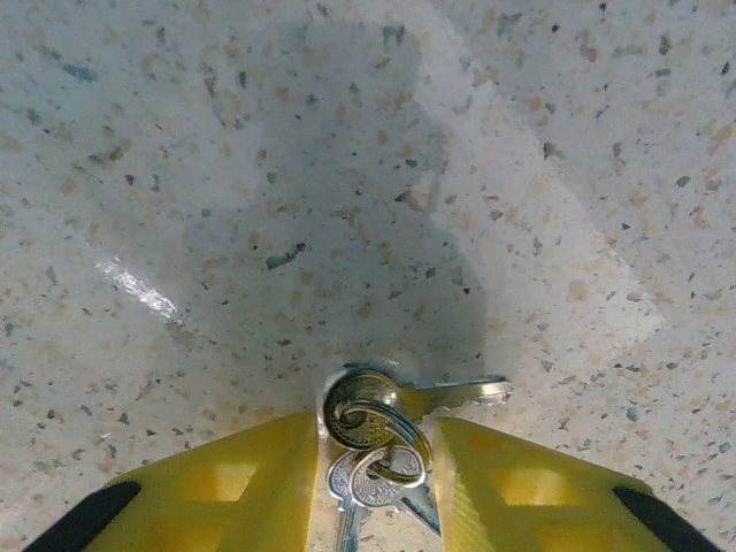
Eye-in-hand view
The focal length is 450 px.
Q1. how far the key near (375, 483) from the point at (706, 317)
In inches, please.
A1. roughly 3.1 inches

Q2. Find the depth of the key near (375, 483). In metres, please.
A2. roughly 0.096 metres

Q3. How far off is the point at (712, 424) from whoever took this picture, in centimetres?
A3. roughly 10.5 centimetres

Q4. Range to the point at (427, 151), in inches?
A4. roughly 3.0 inches

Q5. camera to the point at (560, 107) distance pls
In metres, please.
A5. roughly 0.076 metres

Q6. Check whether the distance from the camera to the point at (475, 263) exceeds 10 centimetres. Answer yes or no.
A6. no

